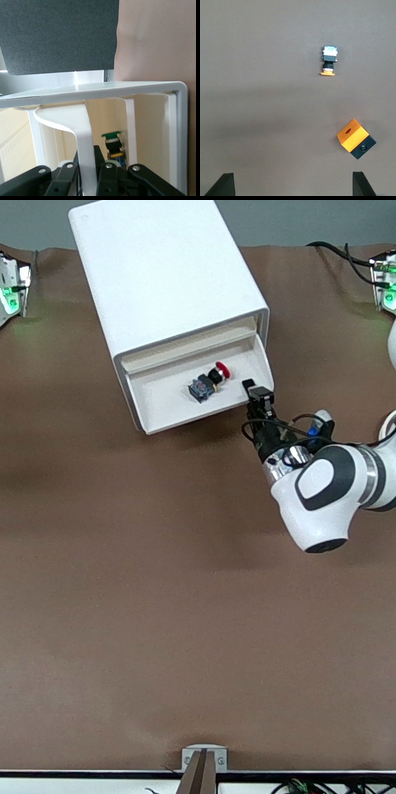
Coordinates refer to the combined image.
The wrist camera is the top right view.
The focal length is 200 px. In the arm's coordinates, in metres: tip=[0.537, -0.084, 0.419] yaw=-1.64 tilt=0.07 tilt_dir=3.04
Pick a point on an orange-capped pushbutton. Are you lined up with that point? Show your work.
Orange-capped pushbutton: at (329, 61)
Going straight down, the gripper lands at: (301, 96)
Offset right in the picture ≈ 0.074 m
Offset up in the picture ≈ 0.098 m
Picture right, in the arm's axes = (cos(yaw), sin(yaw)) = (cos(-1.64), sin(-1.64)) = (-0.069, -0.998)
Picture up, in the arm's axes = (-sin(yaw), cos(yaw)) = (0.998, -0.069)
Move = offset right · picture right + offset up · picture up = 0.074 · (-0.069, -0.998) + 0.098 · (0.998, -0.069) = (0.093, -0.081) m
Target = tip + move = (0.537, -0.084) + (0.093, -0.081) = (0.630, -0.165) m
Distance to move = √(0.093² + (-0.081)²) = 0.123 m
Lined up (within 0.02 m)? 0.123 ≥ 0.02, so no
